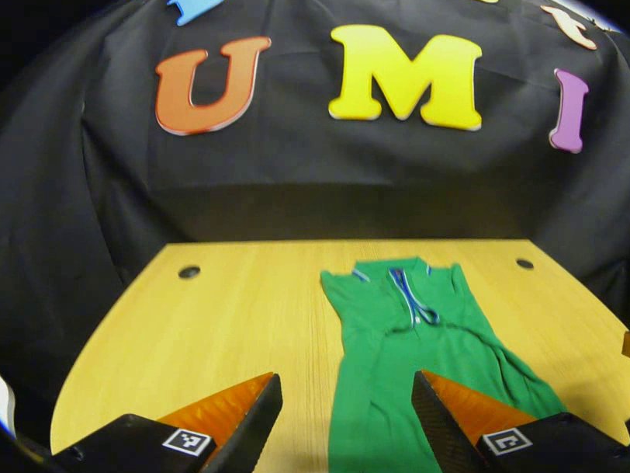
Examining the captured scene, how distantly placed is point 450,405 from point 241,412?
0.09 meters

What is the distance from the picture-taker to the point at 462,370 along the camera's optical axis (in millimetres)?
254

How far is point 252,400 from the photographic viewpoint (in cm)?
9.0

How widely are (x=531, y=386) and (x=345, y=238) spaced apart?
1.846 feet

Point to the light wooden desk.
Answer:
(214, 325)

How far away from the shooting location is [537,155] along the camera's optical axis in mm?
467

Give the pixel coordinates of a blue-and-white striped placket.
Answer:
(410, 298)

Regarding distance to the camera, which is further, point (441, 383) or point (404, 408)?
point (404, 408)

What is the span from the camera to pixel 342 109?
1.505 ft

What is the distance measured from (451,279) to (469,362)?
232 mm

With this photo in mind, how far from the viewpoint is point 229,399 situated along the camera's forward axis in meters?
0.09

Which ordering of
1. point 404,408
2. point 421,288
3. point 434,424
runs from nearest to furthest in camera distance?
point 434,424, point 404,408, point 421,288

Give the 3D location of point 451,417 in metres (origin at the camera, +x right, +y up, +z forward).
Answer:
(0.054, -0.086, 0.065)

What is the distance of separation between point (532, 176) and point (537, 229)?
0.658 feet

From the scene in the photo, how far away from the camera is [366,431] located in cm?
19.6

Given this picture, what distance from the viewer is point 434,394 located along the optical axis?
0.286 feet

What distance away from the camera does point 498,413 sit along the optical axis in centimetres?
5.7

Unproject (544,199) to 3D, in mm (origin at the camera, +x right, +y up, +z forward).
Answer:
(686, 142, 507)

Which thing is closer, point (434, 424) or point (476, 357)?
point (434, 424)
